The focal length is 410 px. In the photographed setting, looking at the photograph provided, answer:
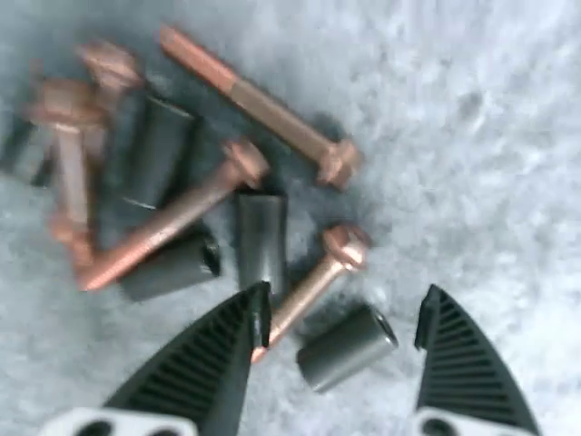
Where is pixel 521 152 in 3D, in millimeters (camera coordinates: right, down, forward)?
(70, -21, 130)

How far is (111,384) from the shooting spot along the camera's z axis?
16.6 centimetres

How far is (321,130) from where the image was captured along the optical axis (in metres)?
0.134

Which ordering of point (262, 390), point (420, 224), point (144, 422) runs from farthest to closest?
1. point (262, 390)
2. point (420, 224)
3. point (144, 422)

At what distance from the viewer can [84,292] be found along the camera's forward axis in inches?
6.16

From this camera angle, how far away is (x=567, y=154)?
129 millimetres

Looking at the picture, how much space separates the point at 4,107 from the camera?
0.141 meters

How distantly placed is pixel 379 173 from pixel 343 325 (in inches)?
2.21

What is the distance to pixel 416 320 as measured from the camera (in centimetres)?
14.7

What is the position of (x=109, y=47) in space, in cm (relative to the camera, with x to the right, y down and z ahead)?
(-6.1, -5.4, 13.0)

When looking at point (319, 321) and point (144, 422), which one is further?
point (319, 321)

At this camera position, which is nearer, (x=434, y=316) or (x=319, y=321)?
(x=434, y=316)

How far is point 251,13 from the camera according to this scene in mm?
127

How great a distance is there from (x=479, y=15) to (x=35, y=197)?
0.161 m

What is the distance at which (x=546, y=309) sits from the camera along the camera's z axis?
0.464ft

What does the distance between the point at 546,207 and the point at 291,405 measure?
0.382 feet

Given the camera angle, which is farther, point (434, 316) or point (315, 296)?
point (315, 296)

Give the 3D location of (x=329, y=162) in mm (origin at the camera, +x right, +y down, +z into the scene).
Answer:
(9, -17, 124)

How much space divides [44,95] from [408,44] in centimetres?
11.4

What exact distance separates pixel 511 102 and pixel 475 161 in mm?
20

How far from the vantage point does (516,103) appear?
12.7cm

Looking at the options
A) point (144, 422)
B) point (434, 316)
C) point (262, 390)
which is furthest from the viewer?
point (262, 390)
